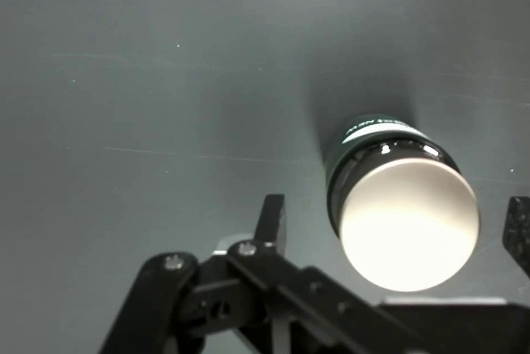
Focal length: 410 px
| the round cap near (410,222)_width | 2.1 inches. |
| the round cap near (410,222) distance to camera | 6.3 inches. |
